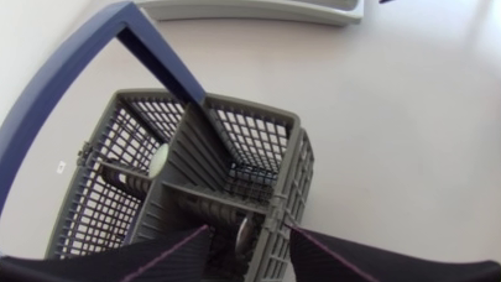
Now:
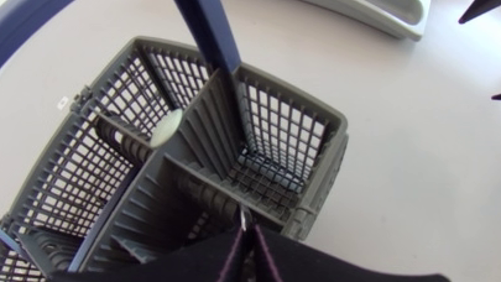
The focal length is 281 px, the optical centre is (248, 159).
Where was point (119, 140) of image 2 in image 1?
[123, 180]
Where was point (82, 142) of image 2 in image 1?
[93, 189]
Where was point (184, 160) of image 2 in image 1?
[180, 183]
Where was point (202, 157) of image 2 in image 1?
[195, 178]
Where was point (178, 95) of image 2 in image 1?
[165, 132]
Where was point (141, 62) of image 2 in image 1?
[126, 111]
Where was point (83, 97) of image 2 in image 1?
[85, 151]
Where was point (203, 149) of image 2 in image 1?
[194, 171]
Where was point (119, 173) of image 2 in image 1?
[130, 210]
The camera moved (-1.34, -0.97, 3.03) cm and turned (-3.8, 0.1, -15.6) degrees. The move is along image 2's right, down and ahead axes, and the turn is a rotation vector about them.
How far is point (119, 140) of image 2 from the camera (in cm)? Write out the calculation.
In image 1: (123, 180)
Lens distortion: too large to triangulate
Estimated depth ≈ 16.8 cm
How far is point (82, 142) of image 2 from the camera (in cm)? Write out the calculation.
In image 1: (93, 189)
Lens distortion: too large to triangulate
Estimated depth ≈ 16.4 cm
